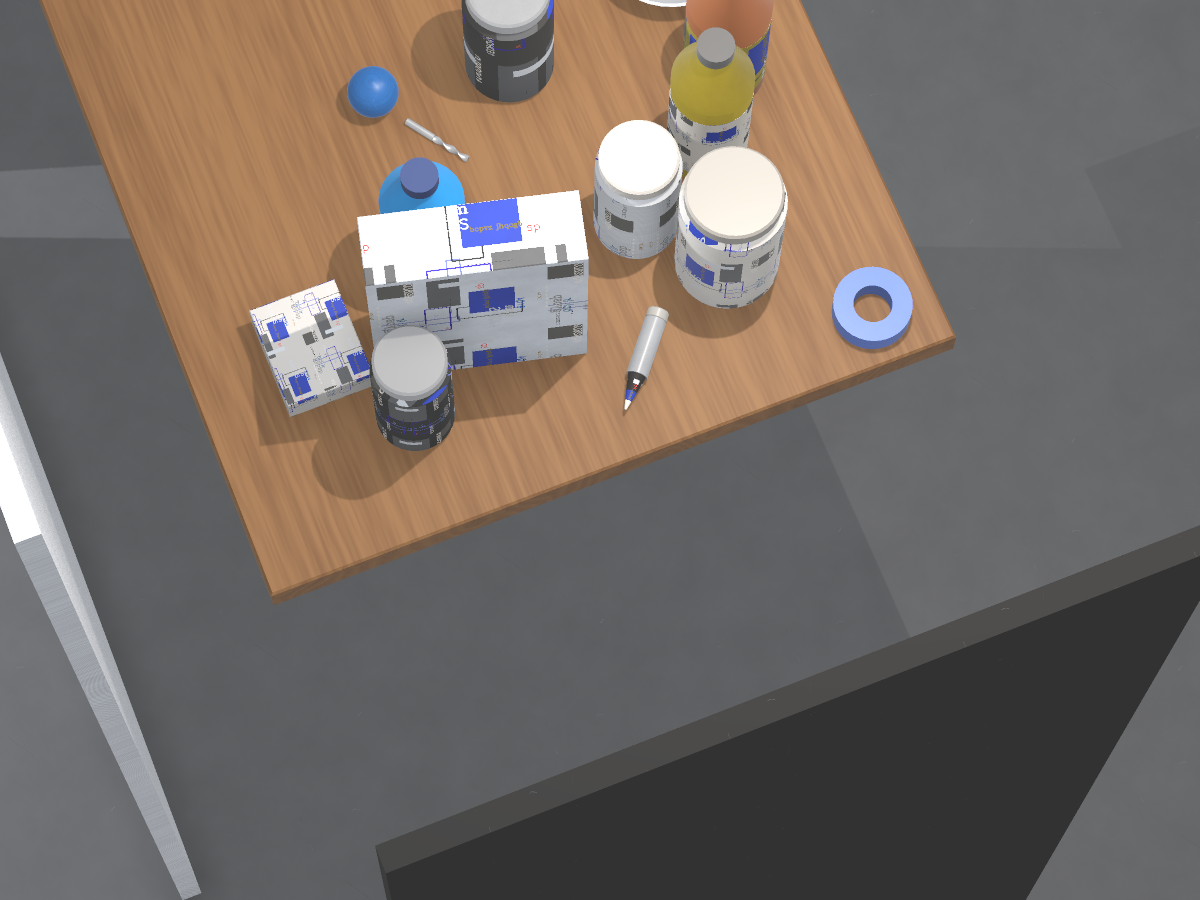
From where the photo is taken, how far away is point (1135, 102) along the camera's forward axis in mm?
3984

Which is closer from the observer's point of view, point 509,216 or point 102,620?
point 509,216

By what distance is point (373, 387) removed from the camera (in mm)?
2866

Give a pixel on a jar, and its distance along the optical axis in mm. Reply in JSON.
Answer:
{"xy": [637, 189], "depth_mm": 2889}

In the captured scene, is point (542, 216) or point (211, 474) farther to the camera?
point (211, 474)

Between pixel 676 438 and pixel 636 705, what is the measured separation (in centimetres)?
83.9

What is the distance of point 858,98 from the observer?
3982 millimetres

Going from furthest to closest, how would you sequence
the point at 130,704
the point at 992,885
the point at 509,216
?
the point at 130,704
the point at 992,885
the point at 509,216

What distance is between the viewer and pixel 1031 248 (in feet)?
12.886

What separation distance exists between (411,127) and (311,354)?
0.225 metres

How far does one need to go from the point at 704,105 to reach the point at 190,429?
1.107m

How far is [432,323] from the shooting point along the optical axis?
9.442 ft

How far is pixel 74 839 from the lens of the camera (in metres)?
3.709

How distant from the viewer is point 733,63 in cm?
288.6

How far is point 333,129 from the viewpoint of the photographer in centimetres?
305.2

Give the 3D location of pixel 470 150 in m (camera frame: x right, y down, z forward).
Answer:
(-0.108, -0.249, 3.047)

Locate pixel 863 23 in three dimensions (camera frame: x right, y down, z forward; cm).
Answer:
(28.8, -46.6, 401.1)

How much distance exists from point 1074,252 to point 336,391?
1219mm
